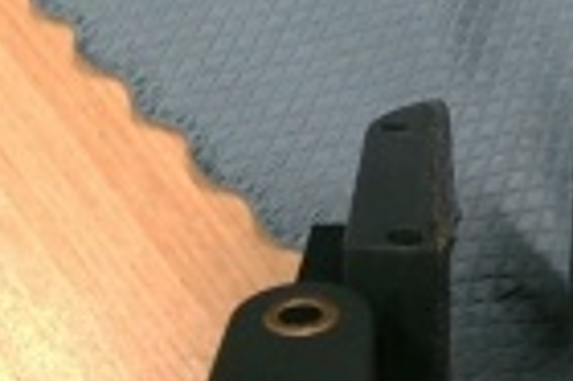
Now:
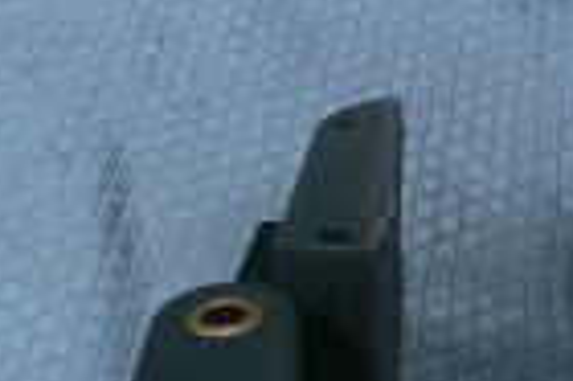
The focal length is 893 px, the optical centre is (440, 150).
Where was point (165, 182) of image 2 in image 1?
out of view
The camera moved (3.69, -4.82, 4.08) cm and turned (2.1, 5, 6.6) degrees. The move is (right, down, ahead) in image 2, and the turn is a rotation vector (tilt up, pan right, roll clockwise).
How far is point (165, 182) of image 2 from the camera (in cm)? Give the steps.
In image 1: out of view, so can't triangulate
Depth by eye ≈ 11.6 cm
